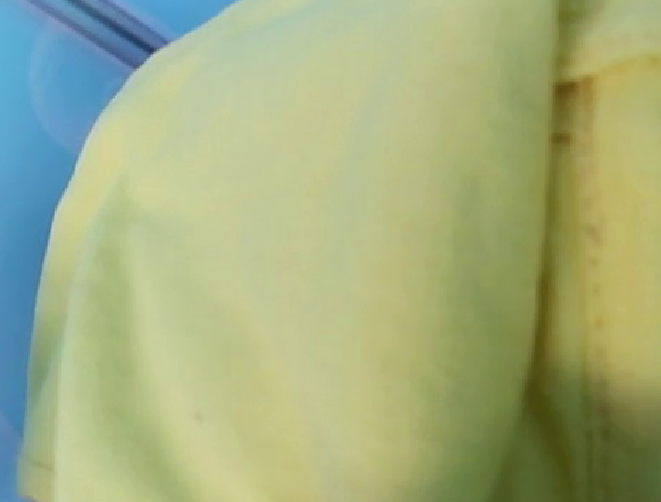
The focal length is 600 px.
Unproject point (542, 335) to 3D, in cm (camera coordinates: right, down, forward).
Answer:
(3.1, 1.2, 8.4)

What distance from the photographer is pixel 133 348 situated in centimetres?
17.7

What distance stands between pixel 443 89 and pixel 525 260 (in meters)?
0.03

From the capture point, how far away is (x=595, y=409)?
7.8cm

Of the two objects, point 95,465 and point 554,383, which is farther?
point 95,465

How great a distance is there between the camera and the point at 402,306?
7.7 centimetres

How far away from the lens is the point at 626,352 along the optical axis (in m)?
0.08

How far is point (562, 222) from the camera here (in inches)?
3.29

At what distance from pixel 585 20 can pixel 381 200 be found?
0.05 meters

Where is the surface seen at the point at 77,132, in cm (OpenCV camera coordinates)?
(-23.9, -11.4, 51.0)

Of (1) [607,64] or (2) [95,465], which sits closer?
(1) [607,64]

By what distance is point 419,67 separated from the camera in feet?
0.29

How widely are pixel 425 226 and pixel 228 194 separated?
0.09 metres

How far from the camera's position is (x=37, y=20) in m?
0.47

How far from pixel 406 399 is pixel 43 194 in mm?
510

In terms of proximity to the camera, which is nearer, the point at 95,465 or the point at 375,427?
the point at 375,427

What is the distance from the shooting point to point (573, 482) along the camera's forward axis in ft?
0.26

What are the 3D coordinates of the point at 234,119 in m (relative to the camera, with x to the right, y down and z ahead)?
(-0.027, -0.036, 0.161)

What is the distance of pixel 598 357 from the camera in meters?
0.08

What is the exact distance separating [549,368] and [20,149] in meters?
0.52

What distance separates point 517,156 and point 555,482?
4.9 cm
